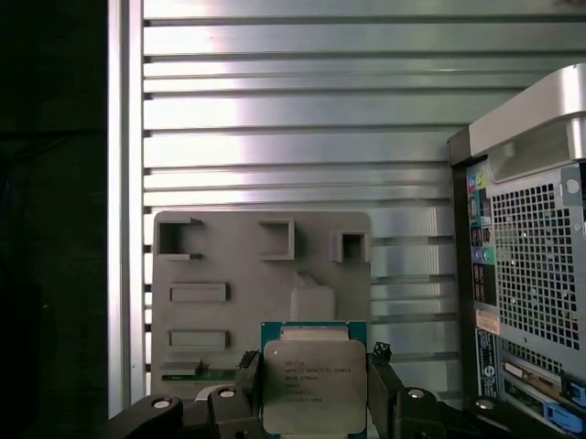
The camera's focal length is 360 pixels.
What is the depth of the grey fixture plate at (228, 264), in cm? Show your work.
Actual size ≈ 21.9 cm
Edge pixels: (152, 304), (371, 304)
Apparent size = 371 − 152 = 219 px
Depth = focal length × actual size / apparent size = 360 × 21.9 / 219 = 36.0 cm
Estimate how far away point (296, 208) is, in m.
0.375
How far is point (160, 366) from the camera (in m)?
0.355
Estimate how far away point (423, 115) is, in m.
0.382
